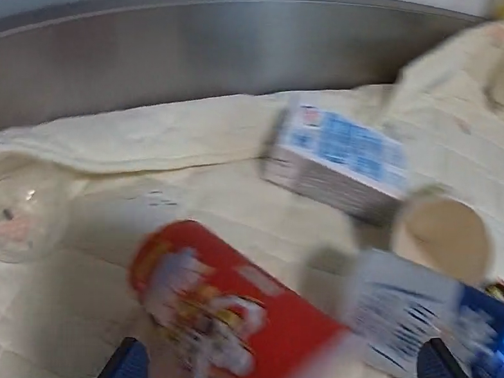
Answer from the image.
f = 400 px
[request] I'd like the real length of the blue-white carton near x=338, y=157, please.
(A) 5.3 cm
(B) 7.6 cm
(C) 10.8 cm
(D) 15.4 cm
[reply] (C) 10.8 cm
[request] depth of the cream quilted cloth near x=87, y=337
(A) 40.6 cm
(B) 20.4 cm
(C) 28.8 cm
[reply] (B) 20.4 cm
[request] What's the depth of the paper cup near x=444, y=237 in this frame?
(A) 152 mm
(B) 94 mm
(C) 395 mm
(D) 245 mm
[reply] (D) 245 mm
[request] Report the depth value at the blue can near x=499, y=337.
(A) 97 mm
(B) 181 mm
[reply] (B) 181 mm
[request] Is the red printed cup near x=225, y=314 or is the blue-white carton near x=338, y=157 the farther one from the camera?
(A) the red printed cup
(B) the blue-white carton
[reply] (B) the blue-white carton
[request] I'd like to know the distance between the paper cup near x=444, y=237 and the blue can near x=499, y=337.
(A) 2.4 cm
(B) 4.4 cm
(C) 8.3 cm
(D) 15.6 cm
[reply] (C) 8.3 cm
